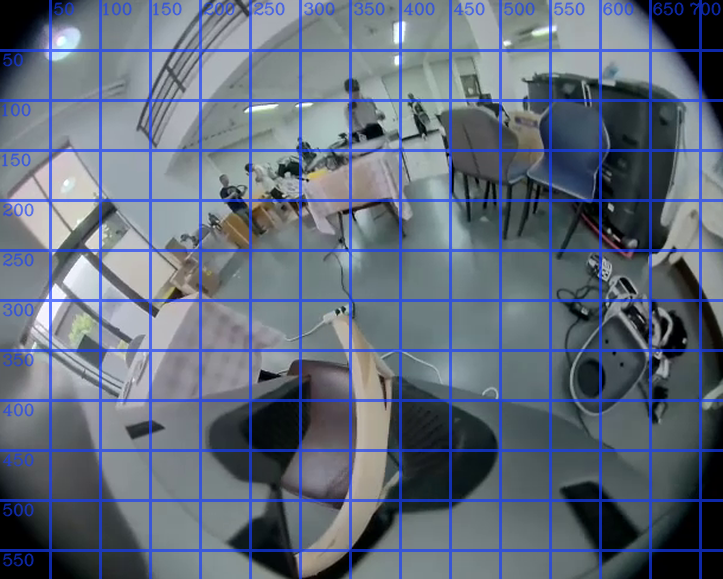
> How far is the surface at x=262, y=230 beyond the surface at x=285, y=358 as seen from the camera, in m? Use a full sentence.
The surface at x=262, y=230 sits deeper in the scene than the surface at x=285, y=358, by 2.58 m.
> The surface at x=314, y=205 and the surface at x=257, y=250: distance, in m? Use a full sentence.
A string stretched from the surface at x=314, y=205 to the surface at x=257, y=250 would measure 2.06 m.
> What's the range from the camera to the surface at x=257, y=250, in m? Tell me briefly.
The depth at the surface at x=257, y=250 is 2.76 m.
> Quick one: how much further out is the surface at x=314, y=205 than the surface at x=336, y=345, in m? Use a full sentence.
Measured from the camera, the surface at x=314, y=205 sits behind the surface at x=336, y=345 by 0.23 m.
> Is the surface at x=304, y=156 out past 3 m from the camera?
yes
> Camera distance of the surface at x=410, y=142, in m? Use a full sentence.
The surface at x=410, y=142 appears at a camera distance of 3.90 m.
